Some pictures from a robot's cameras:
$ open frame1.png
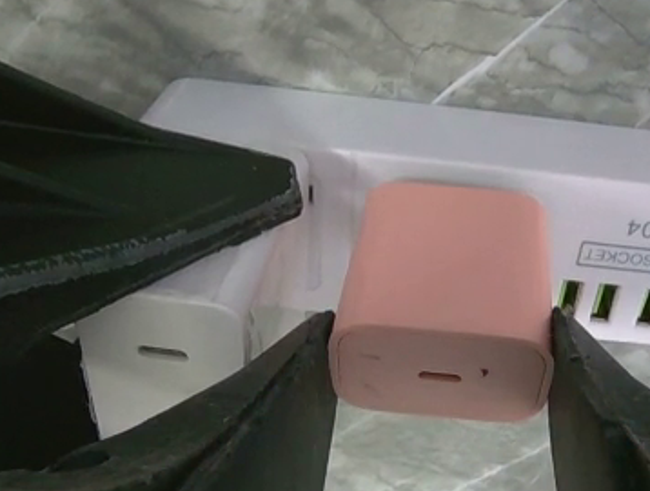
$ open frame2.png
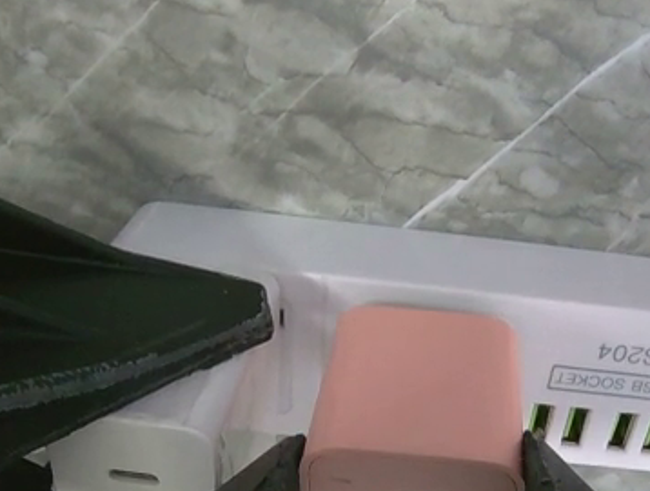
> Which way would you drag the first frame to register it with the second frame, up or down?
down
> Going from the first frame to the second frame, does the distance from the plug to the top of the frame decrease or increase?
increase
